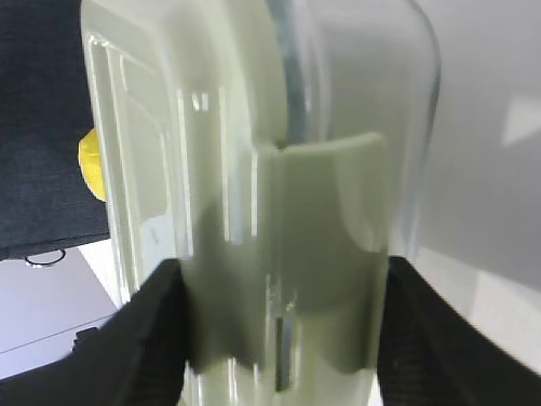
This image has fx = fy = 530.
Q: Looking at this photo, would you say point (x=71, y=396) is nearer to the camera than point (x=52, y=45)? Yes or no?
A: yes
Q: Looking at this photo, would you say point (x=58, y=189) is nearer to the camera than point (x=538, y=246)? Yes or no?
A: no
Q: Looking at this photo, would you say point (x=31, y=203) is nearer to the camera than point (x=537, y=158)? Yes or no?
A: no
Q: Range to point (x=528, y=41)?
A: ~0.102 meters
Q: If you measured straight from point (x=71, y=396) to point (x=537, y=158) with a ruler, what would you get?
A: ~0.095 meters
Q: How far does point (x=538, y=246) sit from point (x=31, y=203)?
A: ~0.335 meters
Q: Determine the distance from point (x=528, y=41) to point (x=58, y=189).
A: ~0.334 meters
